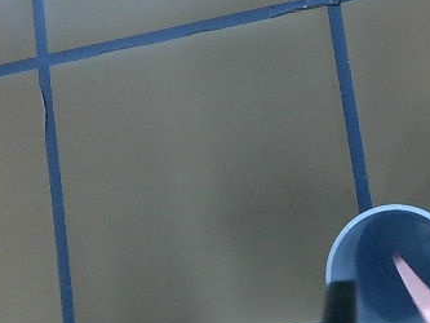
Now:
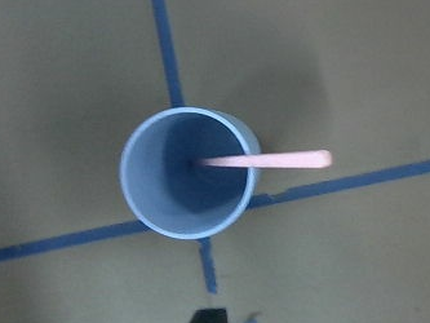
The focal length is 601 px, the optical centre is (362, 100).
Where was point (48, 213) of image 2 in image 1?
[226, 310]
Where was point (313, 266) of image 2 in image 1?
out of view
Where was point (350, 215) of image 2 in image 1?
out of view
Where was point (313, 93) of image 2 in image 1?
out of view
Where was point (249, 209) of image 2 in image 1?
out of view
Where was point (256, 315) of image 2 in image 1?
out of view
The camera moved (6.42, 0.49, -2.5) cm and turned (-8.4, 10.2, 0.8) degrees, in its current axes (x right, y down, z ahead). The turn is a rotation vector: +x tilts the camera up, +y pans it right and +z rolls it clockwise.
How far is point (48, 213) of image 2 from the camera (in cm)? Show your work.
In image 1: (226, 310)
Lens distortion: small
Without the rotation = (226, 310) rotated by (8.4, -10.2, -0.8) degrees = (118, 227)
Parallax in x = 118 - 48 = 70 px
Pixels from centre = 118 - 362 = -244 px
Depth = (focal length * move right - pixels from centre * move ahead) / parallax = (601 * 6.42 - (-244) * (-2.5)) / 70 = (3858.42 - 610) / 70 = 3248.42 / 70 = 46.4 cm
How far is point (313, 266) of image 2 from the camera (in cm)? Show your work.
In image 1: out of view, so can't triangulate
Depth by eye ~ 46.1 cm
